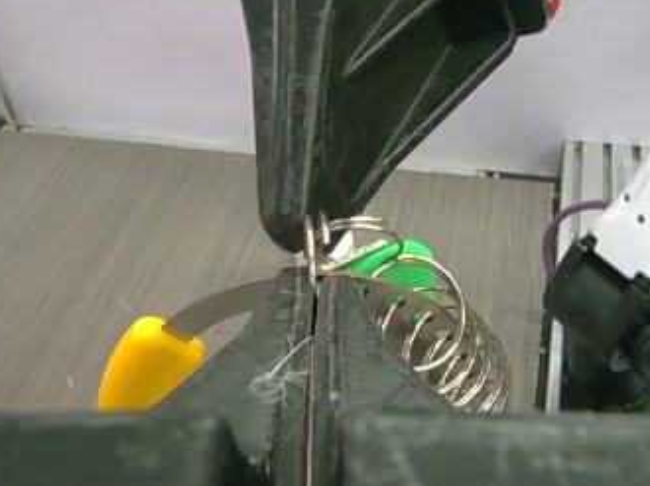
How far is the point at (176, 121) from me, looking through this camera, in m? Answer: Looks like 0.945 m.
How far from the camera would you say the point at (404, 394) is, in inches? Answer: The camera is 3.5 in from the point at (404, 394).
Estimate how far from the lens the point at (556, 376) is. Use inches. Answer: I'd estimate 24.7 in.
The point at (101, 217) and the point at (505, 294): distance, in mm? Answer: Straight line: 430 mm.
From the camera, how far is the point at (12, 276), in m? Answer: 0.779 m.
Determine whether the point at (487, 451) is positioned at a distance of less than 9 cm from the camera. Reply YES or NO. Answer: YES
